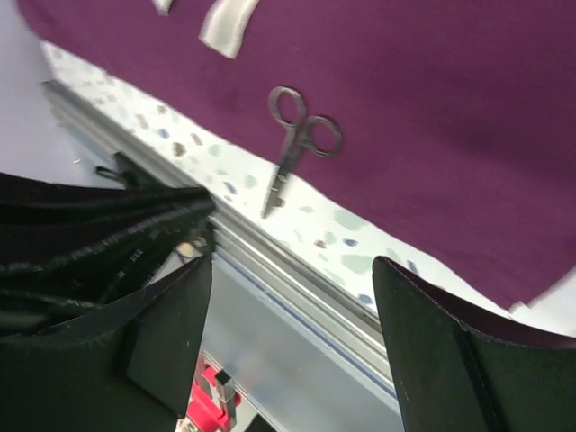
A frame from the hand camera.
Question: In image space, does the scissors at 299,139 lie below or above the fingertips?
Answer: The scissors at 299,139 appears above the fingertips in the image.

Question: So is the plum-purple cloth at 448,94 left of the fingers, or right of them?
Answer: Looks like right.

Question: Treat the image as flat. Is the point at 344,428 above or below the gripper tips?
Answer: In the image, the point at 344,428 is below the gripper tips.

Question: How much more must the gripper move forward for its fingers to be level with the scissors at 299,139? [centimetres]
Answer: Close to 12.0 cm.

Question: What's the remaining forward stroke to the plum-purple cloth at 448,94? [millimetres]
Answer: Approx. 72 mm.

